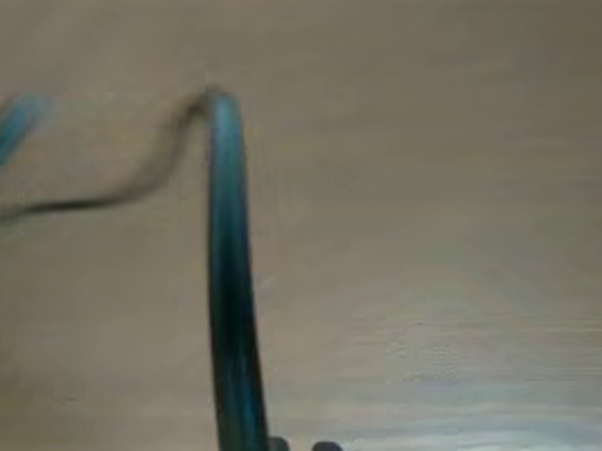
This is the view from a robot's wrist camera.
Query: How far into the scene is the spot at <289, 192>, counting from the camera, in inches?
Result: 16.5 inches
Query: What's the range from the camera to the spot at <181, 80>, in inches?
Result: 16.4 inches
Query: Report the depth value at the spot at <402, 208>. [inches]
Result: 16.8 inches
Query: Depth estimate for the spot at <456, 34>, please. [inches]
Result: 17.2 inches
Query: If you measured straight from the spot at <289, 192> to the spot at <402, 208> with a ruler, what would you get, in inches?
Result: 2.6 inches
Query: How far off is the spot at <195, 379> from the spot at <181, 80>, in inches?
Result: 6.6 inches
